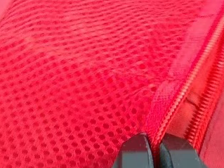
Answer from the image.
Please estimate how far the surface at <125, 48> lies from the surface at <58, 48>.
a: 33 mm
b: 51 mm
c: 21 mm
a
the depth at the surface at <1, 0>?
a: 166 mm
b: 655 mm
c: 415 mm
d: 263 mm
a
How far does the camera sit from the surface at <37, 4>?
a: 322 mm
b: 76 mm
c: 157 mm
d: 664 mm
c
